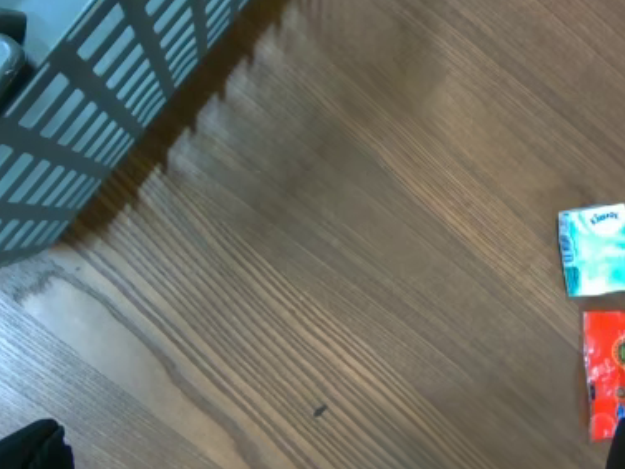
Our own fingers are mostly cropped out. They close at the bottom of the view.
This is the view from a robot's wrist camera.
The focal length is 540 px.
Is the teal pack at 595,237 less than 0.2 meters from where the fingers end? no
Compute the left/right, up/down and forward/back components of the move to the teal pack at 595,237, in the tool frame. right by 0.208 meters, down by 0.105 meters and forward by 0.331 meters
